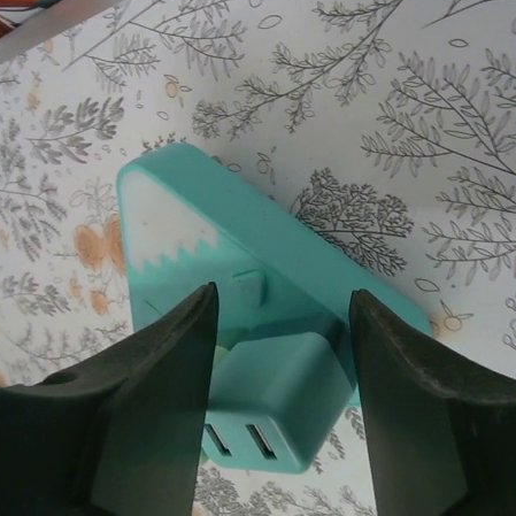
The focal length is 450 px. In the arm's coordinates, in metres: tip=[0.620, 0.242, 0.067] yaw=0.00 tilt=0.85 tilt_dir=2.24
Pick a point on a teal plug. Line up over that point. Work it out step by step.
Teal plug: pixel (276, 406)
Spot straight below the gripper: (291, 292)
Gap right in the picture ≈ 0.019 m (as if seen from straight overhead; perspective puts the point's pixel left of the landing spot)
Gap up in the picture ≈ -0.017 m
Picture right, in the arm's axes = (cos(yaw), sin(yaw)) = (cos(0.00), sin(0.00)) = (1.000, 0.000)
Picture up, in the arm's axes = (-sin(yaw), cos(yaw)) = (0.000, 1.000)
Move = gap right × picture right + gap up × picture up = 0.019 × (1.000, 0.000) + (-0.017) × (0.000, 1.000) = (0.019, -0.017) m
New position = tip + move = (0.620, 0.242) + (0.019, -0.017) = (0.639, 0.225) m
Length of the move = √(0.019² + (-0.017)²) = 0.025 m
Already lined up (within 0.02 m)? 0.025 ≥ 0.02, so no
